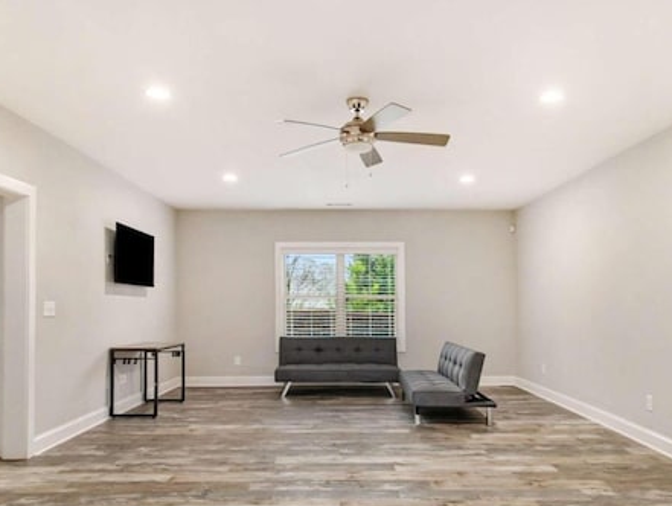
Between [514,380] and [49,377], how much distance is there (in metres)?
5.77

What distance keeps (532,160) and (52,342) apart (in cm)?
467

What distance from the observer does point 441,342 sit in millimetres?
6637

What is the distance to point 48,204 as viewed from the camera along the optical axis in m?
3.90

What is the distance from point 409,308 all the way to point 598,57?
4.52 meters

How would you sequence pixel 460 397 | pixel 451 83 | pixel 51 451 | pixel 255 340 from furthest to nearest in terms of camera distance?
1. pixel 255 340
2. pixel 460 397
3. pixel 51 451
4. pixel 451 83

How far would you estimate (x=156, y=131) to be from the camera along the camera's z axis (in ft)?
12.5

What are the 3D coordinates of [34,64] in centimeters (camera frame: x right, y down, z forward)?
(-176, -108, 281)

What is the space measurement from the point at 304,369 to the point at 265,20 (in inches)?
169

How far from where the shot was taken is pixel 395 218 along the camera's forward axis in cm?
685

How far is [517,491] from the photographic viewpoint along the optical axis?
2.72 metres

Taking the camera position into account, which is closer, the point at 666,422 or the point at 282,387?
the point at 666,422

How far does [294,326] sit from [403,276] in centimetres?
179

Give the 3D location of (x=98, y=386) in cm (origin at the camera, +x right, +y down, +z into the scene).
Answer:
(-240, 136, 454)

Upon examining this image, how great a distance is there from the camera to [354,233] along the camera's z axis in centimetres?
683

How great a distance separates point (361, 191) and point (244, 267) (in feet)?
7.33

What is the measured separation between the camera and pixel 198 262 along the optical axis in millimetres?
6794

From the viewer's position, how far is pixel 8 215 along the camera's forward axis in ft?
11.8

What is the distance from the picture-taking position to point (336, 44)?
2567mm

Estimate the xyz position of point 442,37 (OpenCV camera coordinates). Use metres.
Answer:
(0.57, -1.13, 2.49)

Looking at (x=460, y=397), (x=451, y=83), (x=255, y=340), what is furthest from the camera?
(x=255, y=340)

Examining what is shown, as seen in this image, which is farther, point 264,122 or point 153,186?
point 153,186

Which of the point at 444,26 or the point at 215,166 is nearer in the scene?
the point at 444,26
